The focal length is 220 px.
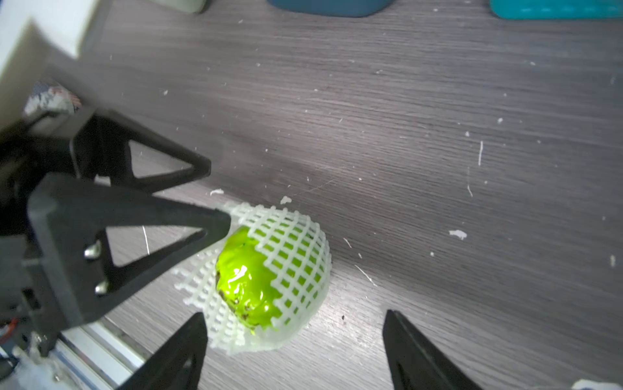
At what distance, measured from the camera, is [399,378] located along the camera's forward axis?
0.083m

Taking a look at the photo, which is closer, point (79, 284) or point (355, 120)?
point (79, 284)

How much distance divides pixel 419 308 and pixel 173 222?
0.170m

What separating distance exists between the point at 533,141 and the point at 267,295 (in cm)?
19.4

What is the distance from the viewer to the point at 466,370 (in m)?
0.148

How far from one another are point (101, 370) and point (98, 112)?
0.944ft

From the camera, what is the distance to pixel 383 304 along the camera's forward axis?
167 mm

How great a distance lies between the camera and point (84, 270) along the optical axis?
0.277 feet

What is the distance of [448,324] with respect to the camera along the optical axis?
0.153 meters

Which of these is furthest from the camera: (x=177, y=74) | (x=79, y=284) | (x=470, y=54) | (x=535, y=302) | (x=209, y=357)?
(x=177, y=74)

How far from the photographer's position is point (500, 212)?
0.148 meters

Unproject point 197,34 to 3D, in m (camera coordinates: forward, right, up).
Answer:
(0.249, -0.118, 0.173)

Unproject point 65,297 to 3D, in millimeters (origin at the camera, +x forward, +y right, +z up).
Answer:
(85, -92, -37)

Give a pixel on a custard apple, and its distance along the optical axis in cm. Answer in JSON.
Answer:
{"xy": [242, 277], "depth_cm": 11.8}

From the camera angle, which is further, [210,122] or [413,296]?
[210,122]

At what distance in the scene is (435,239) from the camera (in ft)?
0.523

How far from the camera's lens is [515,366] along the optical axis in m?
0.140

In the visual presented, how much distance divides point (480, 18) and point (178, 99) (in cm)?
28.7
